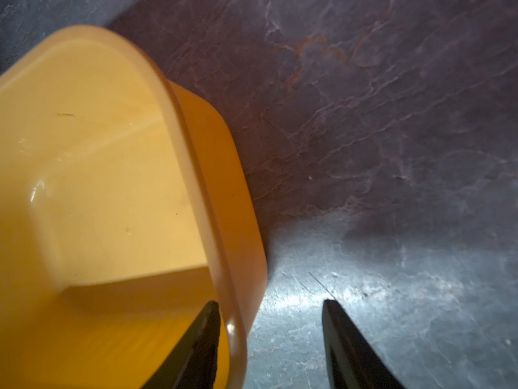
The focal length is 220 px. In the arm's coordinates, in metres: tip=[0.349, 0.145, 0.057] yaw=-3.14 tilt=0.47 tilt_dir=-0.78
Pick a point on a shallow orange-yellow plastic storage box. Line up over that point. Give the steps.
Shallow orange-yellow plastic storage box: pixel (111, 232)
Spot straight below the gripper: (271, 314)
Offset right in the image ≈ -0.153 m
Offset up in the image ≈ 0.005 m
Image right, in the arm's axes = (cos(yaw), sin(yaw)) = (cos(-3.14), sin(-3.14)) = (-1.000, -0.002)
Image up, in the arm's axes = (-sin(yaw), cos(yaw)) = (0.002, -1.000)
Move = offset right · image right + offset up · image up = -0.153 · (-1.000, -0.002) + 0.005 · (0.002, -1.000) = (0.153, -0.005) m
Target = tip + move = (0.349, 0.145) + (0.153, -0.005) = (0.502, 0.140) m
Distance to move = √(0.153² + (-0.005)²) = 0.153 m
Lined up to begin with (within 0.02 m)? 0.153 ≥ 0.02, so no
